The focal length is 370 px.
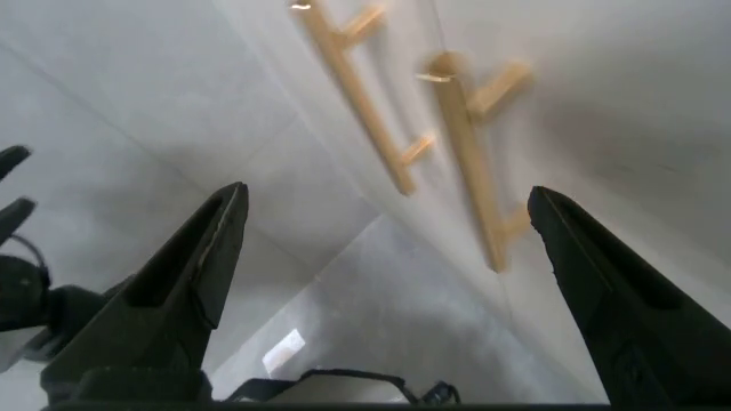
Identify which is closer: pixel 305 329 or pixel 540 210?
pixel 540 210

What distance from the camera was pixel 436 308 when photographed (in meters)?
0.744

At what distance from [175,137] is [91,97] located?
0.358 feet

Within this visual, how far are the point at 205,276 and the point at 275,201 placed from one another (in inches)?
24.87

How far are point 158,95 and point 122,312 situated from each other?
0.514m

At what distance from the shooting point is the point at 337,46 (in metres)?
0.172

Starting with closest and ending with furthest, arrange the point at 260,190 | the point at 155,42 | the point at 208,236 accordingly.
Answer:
the point at 208,236, the point at 155,42, the point at 260,190

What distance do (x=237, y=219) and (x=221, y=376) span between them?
3.195ft

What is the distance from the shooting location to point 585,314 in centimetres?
9.0

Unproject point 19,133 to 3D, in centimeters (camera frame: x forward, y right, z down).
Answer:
(44.6, -41.4, -8.5)

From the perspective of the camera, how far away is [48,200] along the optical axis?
50.4cm

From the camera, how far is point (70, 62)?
43.0 cm

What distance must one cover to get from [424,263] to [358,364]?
25.3 centimetres

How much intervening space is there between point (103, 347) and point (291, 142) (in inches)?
23.16

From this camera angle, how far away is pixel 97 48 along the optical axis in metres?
0.433

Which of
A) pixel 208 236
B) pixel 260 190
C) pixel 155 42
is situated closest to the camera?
pixel 208 236

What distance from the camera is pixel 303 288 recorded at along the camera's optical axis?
0.909 meters

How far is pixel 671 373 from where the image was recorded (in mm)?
64

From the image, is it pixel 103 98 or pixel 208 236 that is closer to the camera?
pixel 208 236

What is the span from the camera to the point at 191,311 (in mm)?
83

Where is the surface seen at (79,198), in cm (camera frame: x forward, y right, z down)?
(52.2, -40.1, -0.7)

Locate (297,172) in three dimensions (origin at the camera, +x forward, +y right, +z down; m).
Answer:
(0.685, -0.121, -0.056)
